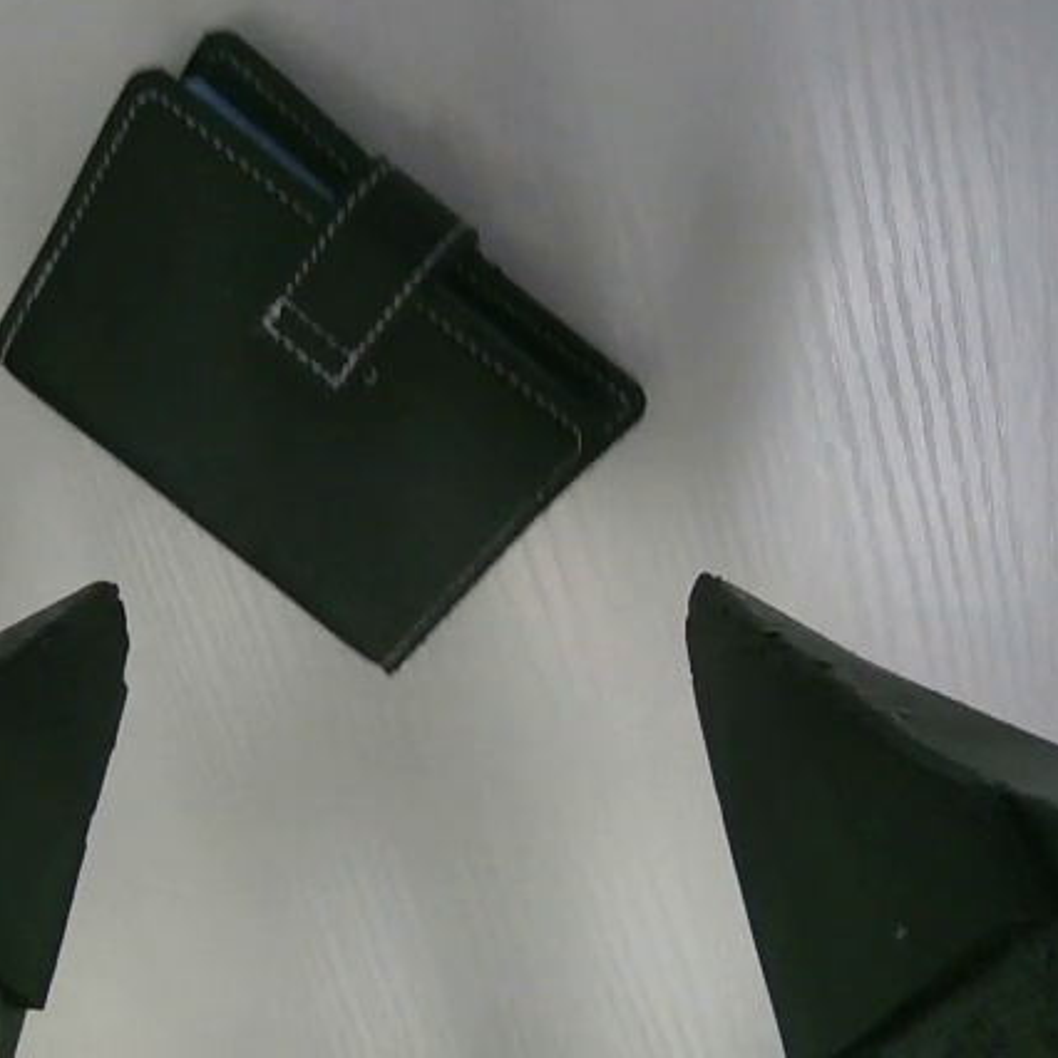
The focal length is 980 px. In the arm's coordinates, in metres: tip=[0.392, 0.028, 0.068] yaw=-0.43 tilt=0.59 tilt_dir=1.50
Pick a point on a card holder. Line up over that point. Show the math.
Card holder: at (254, 311)
Where the gripper would land: (459, 513)
Gap right in the picture: about -0.038 m
Gap up in the picture: about 0.037 m
Picture right, in the arm's axes = (cos(yaw), sin(yaw)) = (cos(-0.43), sin(-0.43)) = (0.909, -0.417)
Picture up, in the arm's axes = (-sin(yaw), cos(yaw)) = (0.417, 0.909)
Move = gap right * picture right + gap up * picture up = -0.038 * (0.909, -0.417) + 0.037 * (0.417, 0.909) = (-0.019, 0.049) m
New position = tip + move = (0.392, 0.028) + (-0.019, 0.049) = (0.373, 0.077) m
Length of the move = sqrt((-0.019)^2 + 0.049^2) = 0.053 m
Already lined up (within 0.02 m)? 0.053 >= 0.02, so no
